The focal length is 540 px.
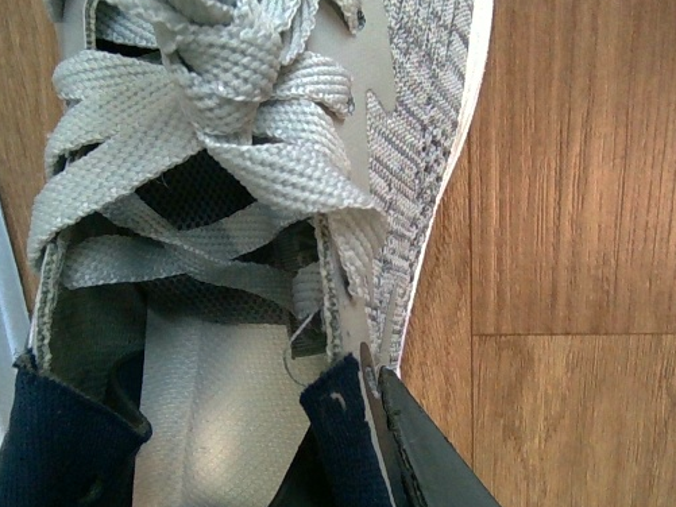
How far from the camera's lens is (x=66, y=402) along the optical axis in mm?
70

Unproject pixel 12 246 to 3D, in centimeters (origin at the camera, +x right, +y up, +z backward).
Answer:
(-11.2, 0.3, -18.0)

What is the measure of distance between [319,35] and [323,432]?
0.06 metres

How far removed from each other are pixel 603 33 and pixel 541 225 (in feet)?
0.17

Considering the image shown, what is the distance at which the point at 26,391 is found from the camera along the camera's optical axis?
0.225ft

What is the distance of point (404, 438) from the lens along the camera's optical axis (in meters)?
0.07

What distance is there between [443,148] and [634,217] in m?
0.07

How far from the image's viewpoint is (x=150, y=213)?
84 mm

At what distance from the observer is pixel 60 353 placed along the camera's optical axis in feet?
0.26

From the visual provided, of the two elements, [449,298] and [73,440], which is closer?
[73,440]

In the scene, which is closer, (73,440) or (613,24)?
(73,440)

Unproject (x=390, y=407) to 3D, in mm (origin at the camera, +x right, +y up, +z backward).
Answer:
(8, -23, -81)

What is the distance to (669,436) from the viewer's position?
171mm

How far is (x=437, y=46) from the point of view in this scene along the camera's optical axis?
4.56 inches

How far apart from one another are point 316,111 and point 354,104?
0.062ft

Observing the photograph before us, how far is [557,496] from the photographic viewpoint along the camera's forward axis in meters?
0.18

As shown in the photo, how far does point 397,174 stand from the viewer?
0.363 feet

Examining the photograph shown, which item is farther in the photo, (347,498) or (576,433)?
(576,433)

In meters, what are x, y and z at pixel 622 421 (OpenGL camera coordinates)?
(0.091, -0.054, -0.171)
